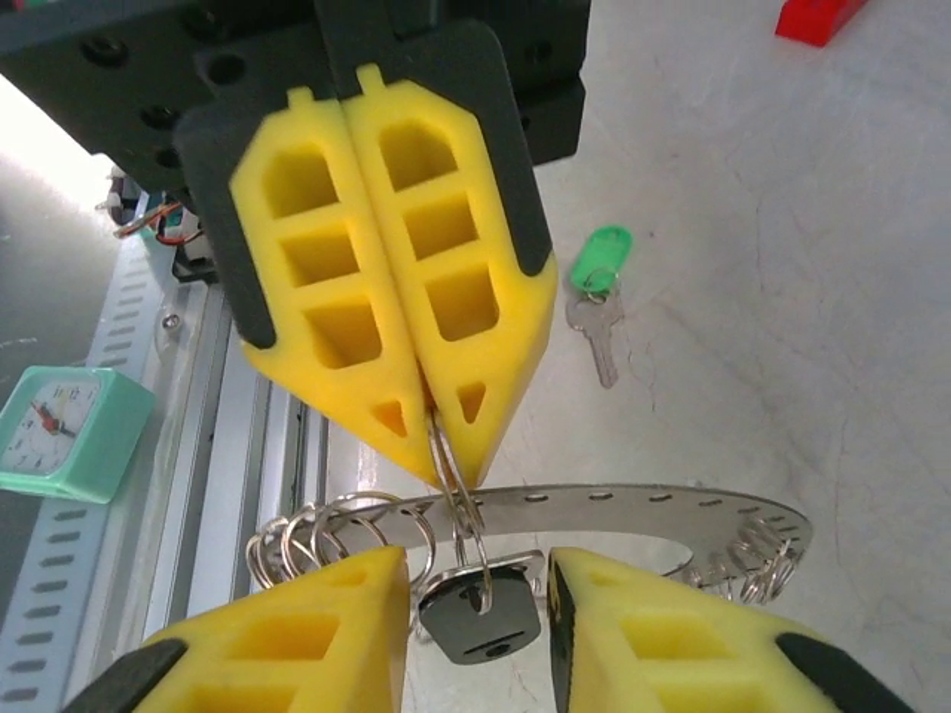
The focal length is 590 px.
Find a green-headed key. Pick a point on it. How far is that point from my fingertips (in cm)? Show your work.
Where the fingertips would meet: at (478, 578), depth ≈ 9.3 cm
Green-headed key: at (598, 268), depth ≈ 29.7 cm
Forward = object depth - fingertip depth = 29.7 - 9.3 = 20.4 cm
Right of the fingertips ≈ 6.4 cm
Down from the fingertips ≈ -8.1 cm
Total distance = √(forward² + right² + down²) = √(20.4² + 6.4² + (-8.1)²) = 22.9 cm
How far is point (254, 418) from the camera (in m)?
0.30
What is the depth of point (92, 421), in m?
0.27
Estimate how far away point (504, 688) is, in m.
0.22
